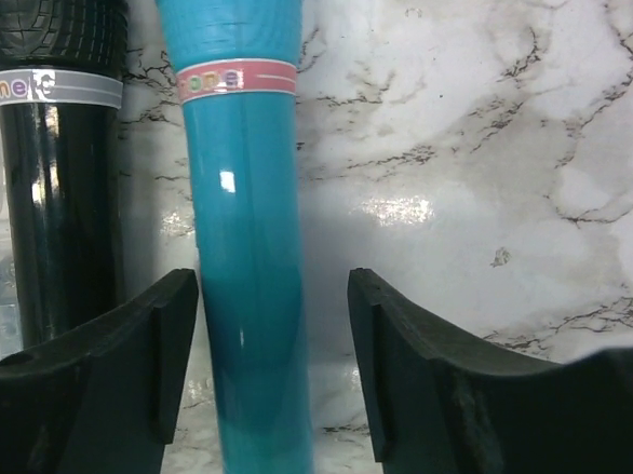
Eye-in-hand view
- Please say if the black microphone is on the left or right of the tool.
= left
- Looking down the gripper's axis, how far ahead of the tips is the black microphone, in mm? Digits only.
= 40
